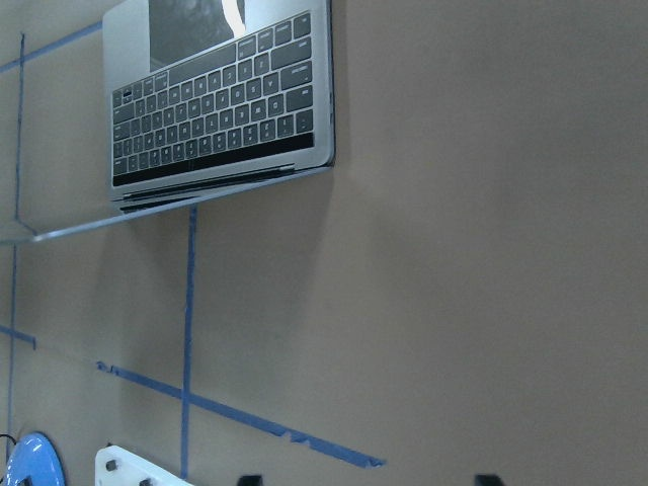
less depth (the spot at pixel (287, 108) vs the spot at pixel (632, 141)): the spot at pixel (632, 141)
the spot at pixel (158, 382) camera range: 47.1 centimetres
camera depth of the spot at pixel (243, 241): 40.4 centimetres
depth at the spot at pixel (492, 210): 28.1 centimetres
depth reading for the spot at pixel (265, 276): 38.8 centimetres
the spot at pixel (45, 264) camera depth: 62.1 centimetres
